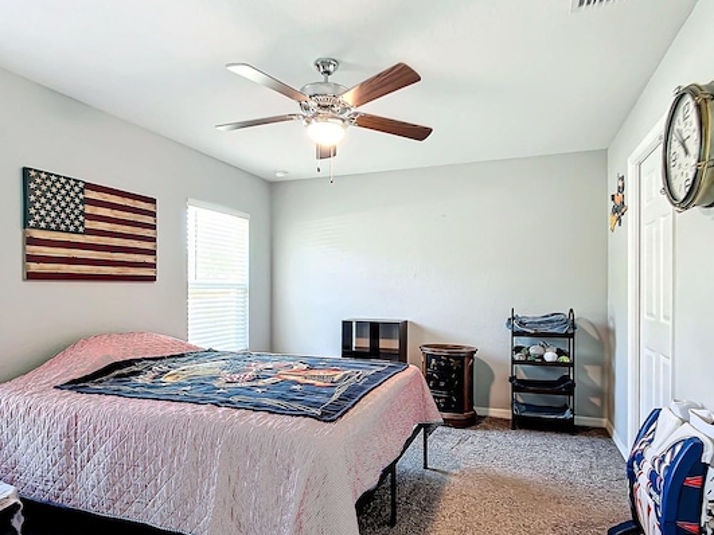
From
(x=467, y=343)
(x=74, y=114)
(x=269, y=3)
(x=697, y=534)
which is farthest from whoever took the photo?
(x=467, y=343)

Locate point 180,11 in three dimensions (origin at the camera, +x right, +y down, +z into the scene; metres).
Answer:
(-0.82, -1.18, 2.08)

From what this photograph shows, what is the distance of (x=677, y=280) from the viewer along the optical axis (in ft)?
7.32

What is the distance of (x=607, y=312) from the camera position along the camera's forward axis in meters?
4.18

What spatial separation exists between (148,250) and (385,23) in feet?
8.66

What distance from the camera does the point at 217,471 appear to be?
182 centimetres

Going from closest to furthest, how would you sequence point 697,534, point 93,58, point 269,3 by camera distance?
1. point 697,534
2. point 269,3
3. point 93,58

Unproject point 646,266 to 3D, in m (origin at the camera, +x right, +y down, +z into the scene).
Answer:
(1.91, 0.00, 2.93)

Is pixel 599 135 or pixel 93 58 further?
pixel 599 135

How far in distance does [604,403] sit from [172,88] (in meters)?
4.48

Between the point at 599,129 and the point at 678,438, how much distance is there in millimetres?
2742

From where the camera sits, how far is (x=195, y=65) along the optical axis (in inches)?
101

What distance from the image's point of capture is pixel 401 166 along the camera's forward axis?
480 cm

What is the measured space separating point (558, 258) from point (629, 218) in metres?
1.18

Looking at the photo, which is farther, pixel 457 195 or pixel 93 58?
pixel 457 195

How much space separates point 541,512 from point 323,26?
2.91 metres

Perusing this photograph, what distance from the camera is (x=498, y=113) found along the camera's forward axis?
3.33m

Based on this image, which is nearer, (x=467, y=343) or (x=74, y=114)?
(x=74, y=114)

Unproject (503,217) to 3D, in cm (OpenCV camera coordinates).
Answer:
(151, -52, 457)

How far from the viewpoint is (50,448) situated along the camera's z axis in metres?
2.15

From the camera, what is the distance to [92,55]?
2495 mm

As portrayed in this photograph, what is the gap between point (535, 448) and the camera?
11.9 feet

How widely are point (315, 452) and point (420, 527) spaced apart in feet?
3.79
